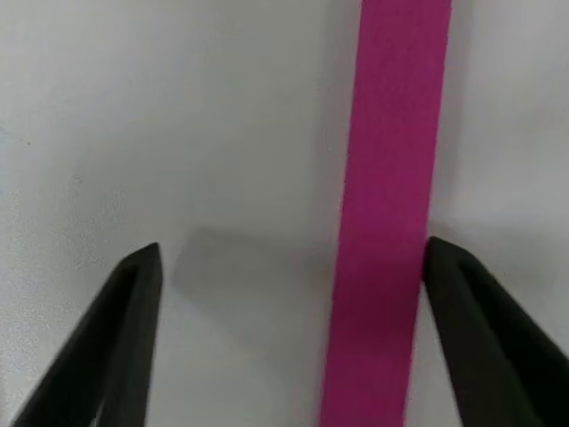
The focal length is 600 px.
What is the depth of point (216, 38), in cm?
12.9
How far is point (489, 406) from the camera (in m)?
0.099
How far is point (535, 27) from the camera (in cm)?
12.8
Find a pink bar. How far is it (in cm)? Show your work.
Location: (403, 5)
Edge pixels: (340, 235), (424, 244)
Apparent size = √((424 - 340)² + (244 - 235)²) = 84 px
Real size ≈ 1.8 cm
Depth = focal length × real size / apparent size = 600 × 1.8 / 84 = 12.9 cm
